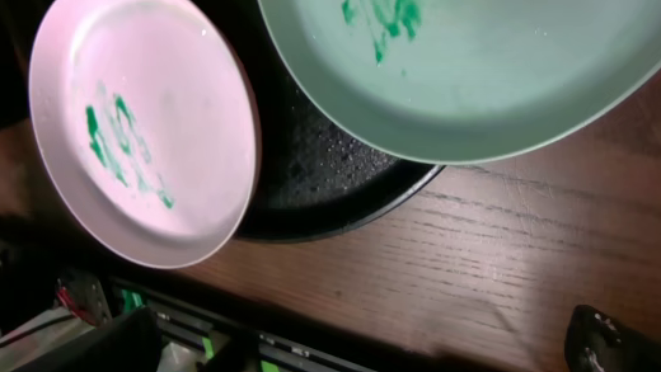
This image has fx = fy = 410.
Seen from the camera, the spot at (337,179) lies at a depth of 9.5 in.
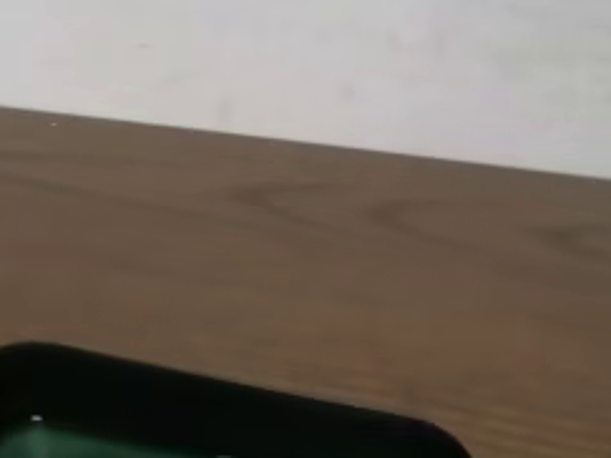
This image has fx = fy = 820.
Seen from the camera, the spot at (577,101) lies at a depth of 23.1 in.
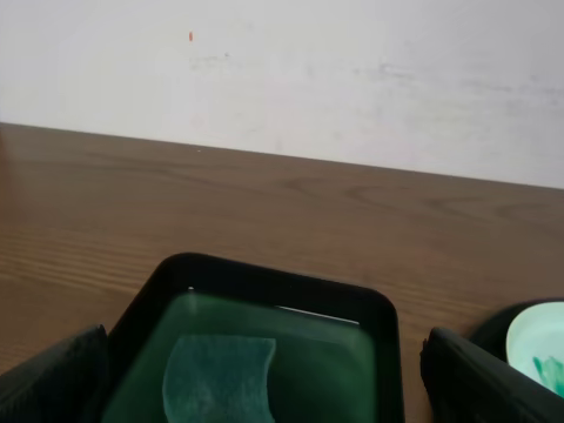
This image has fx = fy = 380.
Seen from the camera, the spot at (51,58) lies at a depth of 22.6 in.
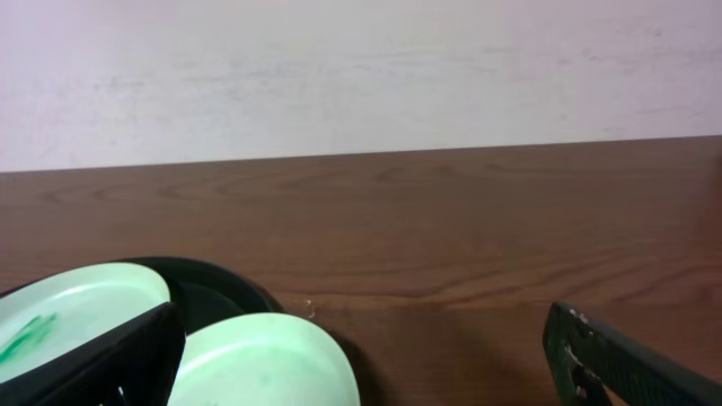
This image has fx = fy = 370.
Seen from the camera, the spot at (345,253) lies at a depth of 15.4 in.
